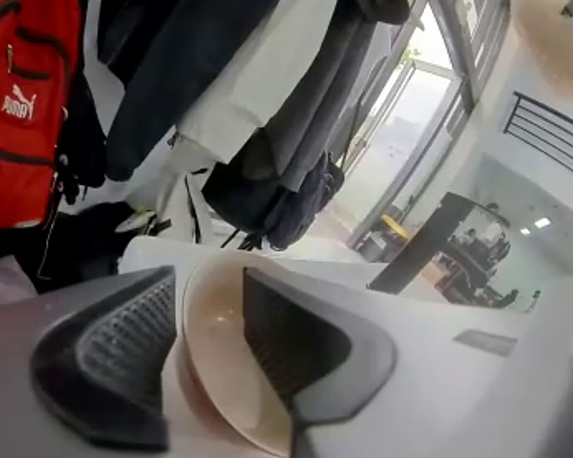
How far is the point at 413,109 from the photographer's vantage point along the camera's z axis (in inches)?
120.68

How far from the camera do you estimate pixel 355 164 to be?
139.82 inches

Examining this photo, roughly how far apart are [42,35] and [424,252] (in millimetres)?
689

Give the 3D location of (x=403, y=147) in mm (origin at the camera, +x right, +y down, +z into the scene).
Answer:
(1557, -953, 3190)

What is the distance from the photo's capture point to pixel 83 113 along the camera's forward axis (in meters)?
0.340

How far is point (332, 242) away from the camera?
3415 mm

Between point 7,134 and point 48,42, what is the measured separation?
18.5 centimetres

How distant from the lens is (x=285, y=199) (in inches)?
32.42

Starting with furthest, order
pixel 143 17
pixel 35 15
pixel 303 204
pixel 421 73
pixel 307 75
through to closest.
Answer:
pixel 421 73 > pixel 303 204 > pixel 307 75 > pixel 143 17 > pixel 35 15

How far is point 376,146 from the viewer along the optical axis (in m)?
3.382

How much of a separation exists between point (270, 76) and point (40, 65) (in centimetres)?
42.0

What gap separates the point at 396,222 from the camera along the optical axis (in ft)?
12.909

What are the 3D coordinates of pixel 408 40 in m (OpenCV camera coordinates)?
(1.041, -1.317, 1.572)

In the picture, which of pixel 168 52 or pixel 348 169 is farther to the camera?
pixel 348 169

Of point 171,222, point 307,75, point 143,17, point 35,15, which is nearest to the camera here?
point 35,15

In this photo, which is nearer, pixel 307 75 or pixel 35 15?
pixel 35 15

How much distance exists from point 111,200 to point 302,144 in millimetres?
786

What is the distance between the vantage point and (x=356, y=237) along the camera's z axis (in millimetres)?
3563

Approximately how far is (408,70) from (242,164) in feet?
11.276

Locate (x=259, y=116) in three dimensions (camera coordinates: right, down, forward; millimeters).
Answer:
(-42, -200, 421)

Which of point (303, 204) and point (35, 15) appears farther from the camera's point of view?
point (303, 204)

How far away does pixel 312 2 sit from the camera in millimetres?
349

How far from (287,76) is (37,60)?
1.512ft
